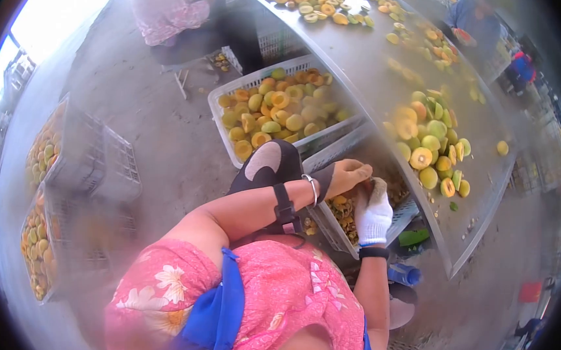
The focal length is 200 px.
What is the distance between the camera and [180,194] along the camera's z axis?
82.4cm

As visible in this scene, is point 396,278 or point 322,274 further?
point 396,278

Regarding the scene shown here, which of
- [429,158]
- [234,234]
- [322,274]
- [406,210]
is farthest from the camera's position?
[406,210]

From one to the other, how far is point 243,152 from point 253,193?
0.32 meters

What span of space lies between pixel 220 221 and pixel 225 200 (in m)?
0.04

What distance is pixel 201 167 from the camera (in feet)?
2.90

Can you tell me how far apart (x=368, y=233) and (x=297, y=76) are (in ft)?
2.14

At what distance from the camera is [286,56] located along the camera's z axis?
103.2 centimetres

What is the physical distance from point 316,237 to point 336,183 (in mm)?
507

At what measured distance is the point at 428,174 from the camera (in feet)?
1.42

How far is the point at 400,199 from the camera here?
2.523 feet

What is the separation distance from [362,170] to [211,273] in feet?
1.09

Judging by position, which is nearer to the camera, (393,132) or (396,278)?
(393,132)

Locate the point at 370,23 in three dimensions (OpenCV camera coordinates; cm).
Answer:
(40.1, -66.8, 62.4)

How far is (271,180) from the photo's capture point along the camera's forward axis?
0.45 meters

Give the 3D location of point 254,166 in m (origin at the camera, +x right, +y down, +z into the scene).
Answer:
(-0.060, -0.020, 0.458)

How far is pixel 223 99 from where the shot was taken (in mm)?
720

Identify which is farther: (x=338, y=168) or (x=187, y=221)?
(x=338, y=168)

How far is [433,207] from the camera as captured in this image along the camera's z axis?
1.422ft

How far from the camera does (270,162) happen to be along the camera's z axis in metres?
0.45

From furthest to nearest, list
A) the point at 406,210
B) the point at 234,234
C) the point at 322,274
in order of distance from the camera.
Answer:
the point at 406,210 > the point at 234,234 > the point at 322,274

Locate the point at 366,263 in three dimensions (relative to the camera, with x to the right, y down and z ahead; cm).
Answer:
(17.9, 18.6, 36.1)

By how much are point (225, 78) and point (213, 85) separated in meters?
0.08
